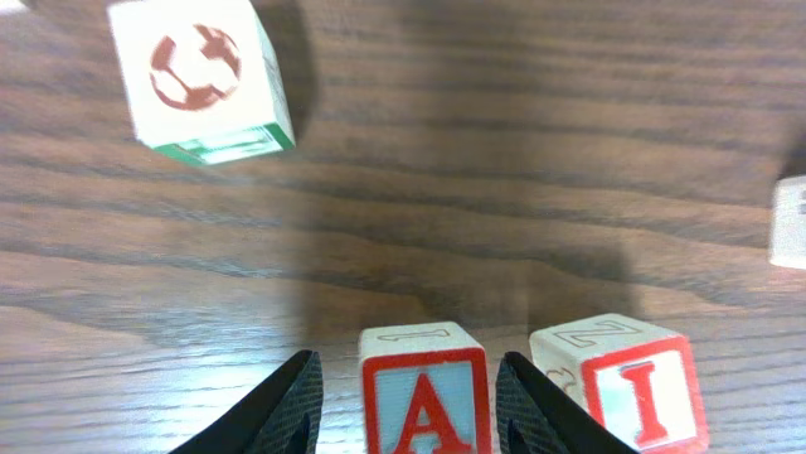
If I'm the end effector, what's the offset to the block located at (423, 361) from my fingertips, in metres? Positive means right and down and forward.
[+0.005, -0.003, +0.001]
